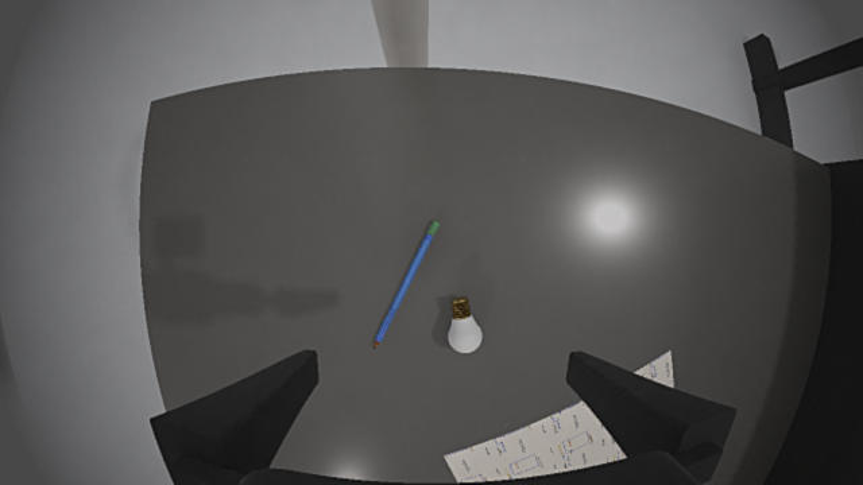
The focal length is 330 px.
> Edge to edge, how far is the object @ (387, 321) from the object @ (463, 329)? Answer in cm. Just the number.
4
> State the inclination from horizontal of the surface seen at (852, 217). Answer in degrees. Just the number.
90
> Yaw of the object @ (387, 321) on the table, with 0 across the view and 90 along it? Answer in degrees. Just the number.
64
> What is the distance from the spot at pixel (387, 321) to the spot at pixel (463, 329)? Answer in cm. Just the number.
7
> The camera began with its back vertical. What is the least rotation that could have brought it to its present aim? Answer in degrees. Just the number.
87
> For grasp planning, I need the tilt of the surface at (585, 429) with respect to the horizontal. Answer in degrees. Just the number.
0
